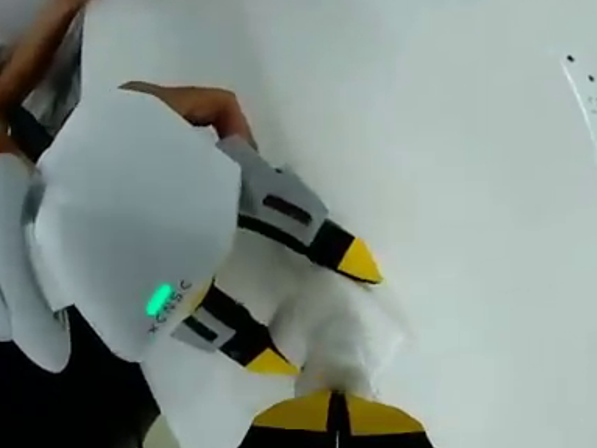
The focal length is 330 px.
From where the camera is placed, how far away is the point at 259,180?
17.6 cm

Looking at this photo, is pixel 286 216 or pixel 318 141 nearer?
pixel 286 216

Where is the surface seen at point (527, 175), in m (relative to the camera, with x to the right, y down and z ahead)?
(0.228, -0.052, 0.272)

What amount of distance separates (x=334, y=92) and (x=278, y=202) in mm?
175

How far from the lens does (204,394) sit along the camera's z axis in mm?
326

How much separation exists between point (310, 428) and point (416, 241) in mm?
241

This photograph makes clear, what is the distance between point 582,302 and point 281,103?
1.285 ft

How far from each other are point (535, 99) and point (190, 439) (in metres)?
0.563

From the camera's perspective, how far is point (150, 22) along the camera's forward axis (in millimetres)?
339

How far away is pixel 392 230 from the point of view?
11.62 inches

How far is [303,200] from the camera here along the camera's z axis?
0.597ft

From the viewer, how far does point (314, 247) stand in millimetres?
196

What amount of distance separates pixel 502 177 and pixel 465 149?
0.156 ft

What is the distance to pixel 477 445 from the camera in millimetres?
278

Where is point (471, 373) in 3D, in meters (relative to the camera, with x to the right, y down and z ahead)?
(0.177, 0.153, 0.281)

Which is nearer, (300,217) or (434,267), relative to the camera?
(300,217)

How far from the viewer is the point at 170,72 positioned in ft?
1.090

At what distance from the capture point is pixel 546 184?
26.8 cm

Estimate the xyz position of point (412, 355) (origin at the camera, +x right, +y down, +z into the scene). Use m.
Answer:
(0.111, 0.128, 0.292)

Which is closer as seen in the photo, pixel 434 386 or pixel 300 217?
pixel 300 217

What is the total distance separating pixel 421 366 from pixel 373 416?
0.245 metres
